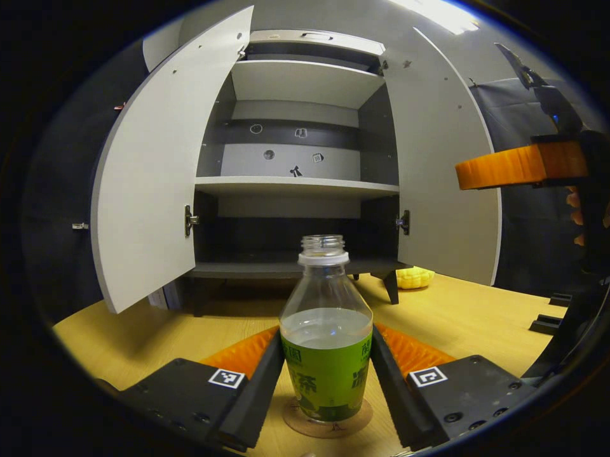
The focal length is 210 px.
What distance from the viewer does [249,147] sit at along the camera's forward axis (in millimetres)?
645

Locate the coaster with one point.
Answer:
(327, 419)

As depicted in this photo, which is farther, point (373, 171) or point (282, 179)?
point (373, 171)

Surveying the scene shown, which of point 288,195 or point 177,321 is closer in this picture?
point 177,321

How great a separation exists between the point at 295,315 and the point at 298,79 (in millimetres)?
740

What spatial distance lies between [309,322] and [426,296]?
551mm

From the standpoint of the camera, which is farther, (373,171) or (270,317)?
(373,171)

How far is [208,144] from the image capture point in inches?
18.04

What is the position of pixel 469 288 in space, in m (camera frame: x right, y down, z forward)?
(0.547, 0.231, 0.489)

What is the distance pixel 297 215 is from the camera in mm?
647

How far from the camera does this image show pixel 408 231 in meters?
0.408

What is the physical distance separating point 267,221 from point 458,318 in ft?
2.059

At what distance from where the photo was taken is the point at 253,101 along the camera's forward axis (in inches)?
24.92

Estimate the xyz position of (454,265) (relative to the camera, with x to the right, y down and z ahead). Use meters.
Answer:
(0.256, 0.073, 0.276)

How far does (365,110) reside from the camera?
61.9 cm

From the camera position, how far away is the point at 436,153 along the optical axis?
0.998 feet

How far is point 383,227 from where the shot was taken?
1.711ft

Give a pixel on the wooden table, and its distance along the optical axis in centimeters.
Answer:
[467, 318], 32.8 centimeters

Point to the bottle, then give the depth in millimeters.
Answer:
[327, 330], 99 millimeters

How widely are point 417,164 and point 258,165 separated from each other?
497mm

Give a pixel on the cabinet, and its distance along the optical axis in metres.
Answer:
(295, 185), 0.410 metres
